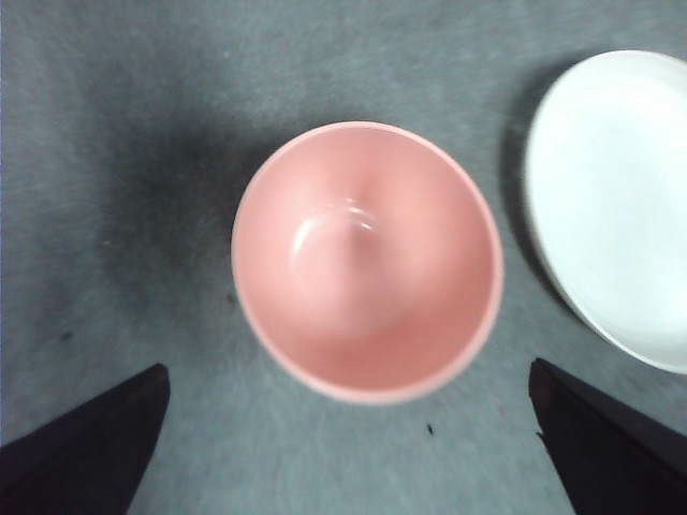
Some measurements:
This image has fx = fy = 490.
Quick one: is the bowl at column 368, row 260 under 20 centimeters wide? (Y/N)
Y
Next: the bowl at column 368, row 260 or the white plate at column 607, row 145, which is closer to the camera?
Pretty sure it's the bowl.
